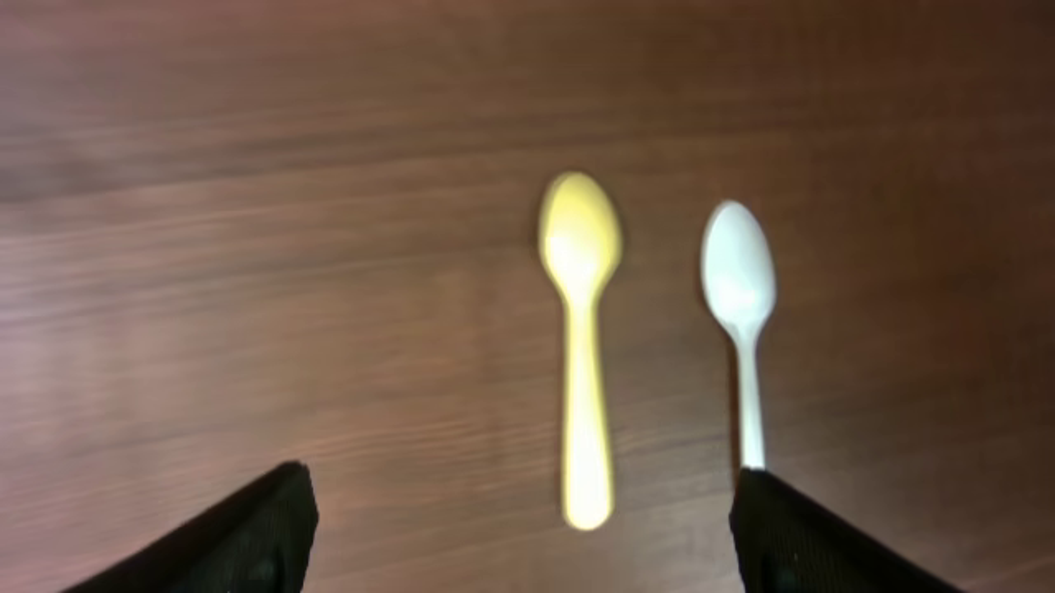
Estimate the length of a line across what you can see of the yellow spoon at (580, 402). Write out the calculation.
Actual size ≈ 16.1 cm
Opposite edges: (580, 173), (580, 529)
Size in pixels = 529 - 173 = 356 px
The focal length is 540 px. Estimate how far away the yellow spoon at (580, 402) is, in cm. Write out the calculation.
Distance from the camera = focal length · actual size / size in pixels = 540 · 16.1 / 356 = 24.4 cm
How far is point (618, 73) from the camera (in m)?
0.238
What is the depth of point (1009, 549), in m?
0.294
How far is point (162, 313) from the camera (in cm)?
21.1
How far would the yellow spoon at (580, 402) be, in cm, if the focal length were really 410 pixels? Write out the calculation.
Distance from the camera = focal length · actual size / size in pixels = 410 · 16.1 / 356 = 18.5 cm
